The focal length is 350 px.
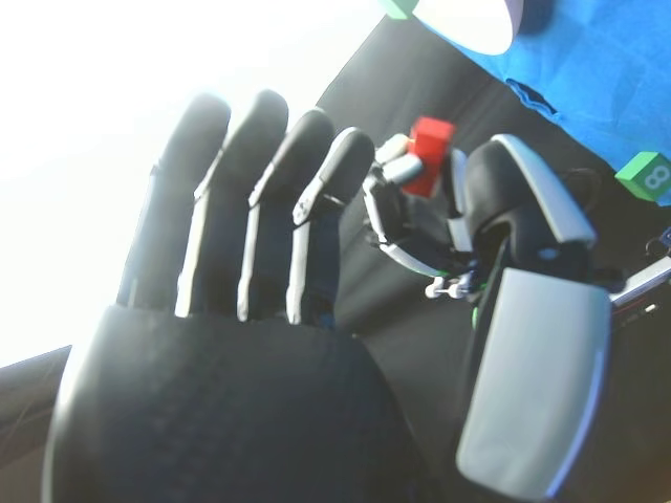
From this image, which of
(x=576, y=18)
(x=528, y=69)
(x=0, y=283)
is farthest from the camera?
(x=0, y=283)

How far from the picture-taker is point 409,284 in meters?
0.788

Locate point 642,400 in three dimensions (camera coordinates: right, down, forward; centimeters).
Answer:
(50.5, 21.2, 57.8)

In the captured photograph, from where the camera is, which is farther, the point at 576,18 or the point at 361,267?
the point at 361,267

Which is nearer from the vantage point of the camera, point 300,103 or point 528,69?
point 528,69

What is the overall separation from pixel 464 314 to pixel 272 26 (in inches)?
23.37

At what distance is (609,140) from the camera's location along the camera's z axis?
1.120 ft

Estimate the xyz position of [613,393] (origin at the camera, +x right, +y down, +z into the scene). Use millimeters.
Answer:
(473, 207, 603)

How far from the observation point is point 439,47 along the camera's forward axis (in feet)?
2.188

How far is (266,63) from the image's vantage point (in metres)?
0.463

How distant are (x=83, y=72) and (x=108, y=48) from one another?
0.037 metres

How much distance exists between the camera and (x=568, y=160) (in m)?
0.661

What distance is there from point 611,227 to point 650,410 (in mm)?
320

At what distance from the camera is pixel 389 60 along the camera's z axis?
2.190ft

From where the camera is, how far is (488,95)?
0.698 meters

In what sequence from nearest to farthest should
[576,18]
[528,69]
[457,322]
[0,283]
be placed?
[576,18] → [528,69] → [0,283] → [457,322]

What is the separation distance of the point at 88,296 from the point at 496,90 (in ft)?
2.686

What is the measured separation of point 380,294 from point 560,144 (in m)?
0.479

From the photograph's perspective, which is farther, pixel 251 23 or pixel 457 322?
pixel 457 322

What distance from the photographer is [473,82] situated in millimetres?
694

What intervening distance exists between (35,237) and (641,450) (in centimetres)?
97.6

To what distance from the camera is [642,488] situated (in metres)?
0.574

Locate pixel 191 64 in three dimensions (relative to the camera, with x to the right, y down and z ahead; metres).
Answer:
(-0.187, -0.256, 0.414)
